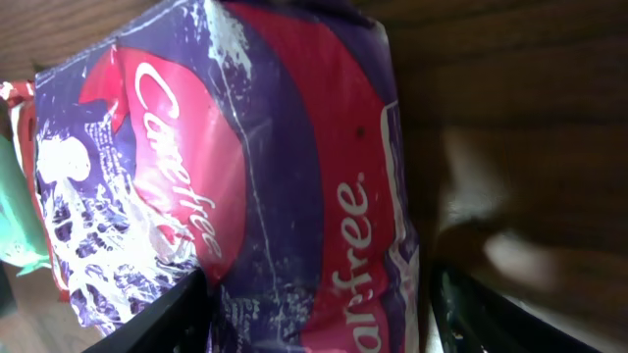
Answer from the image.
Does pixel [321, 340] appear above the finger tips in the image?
No.
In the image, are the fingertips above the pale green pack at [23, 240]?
No.
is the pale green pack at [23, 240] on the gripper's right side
no
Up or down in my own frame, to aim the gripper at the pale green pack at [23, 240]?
Go down.
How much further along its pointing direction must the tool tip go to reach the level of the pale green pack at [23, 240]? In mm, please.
It's 127 mm.
